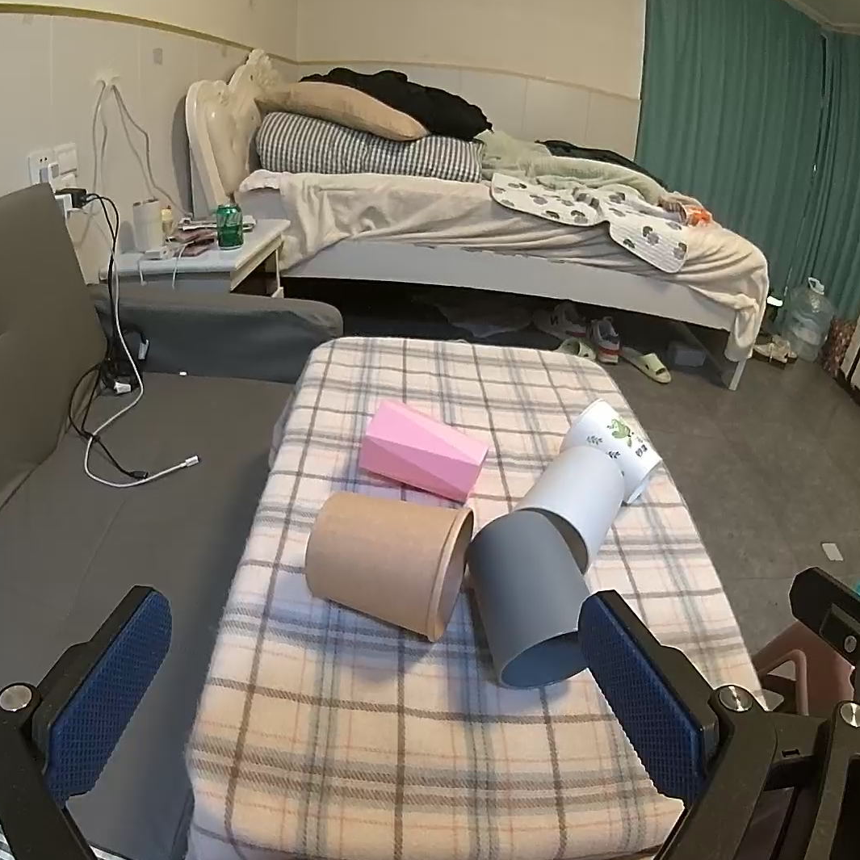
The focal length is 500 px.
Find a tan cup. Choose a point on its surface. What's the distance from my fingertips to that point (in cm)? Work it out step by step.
Where the fingertips would meet: at (371, 581), depth: about 13.1 cm
Tan cup: at (384, 561), depth: about 28.0 cm
Ahead = object depth - fingertip depth = 28.0 - 13.1 = 14.9 cm
Right of the fingertips: about 0.7 cm
Down from the fingertips: about 2.8 cm
Distance = sqrt(ahead^2 + right^2 + down^2) = sqrt(14.9^2 + 0.7^2 + 2.8^2) = 15.2 cm
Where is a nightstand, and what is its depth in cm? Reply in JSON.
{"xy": [202, 263], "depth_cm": 107.8}
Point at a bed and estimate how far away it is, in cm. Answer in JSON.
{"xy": [473, 222], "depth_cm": 146.9}
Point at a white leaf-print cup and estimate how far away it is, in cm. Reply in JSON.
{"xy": [618, 444], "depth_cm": 40.0}
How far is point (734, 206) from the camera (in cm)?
243.3
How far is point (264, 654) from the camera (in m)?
0.299
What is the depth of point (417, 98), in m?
1.495
